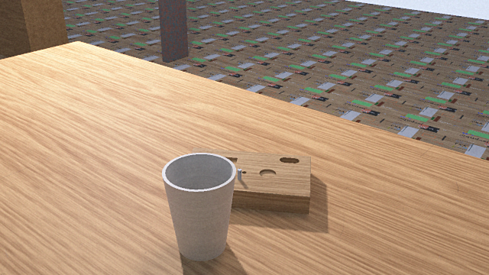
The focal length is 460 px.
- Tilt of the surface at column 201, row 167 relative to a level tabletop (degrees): 83
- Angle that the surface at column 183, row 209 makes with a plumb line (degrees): 7
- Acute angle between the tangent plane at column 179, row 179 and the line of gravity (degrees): 7
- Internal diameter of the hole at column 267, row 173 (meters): 0.02
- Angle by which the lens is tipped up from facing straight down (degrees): 63
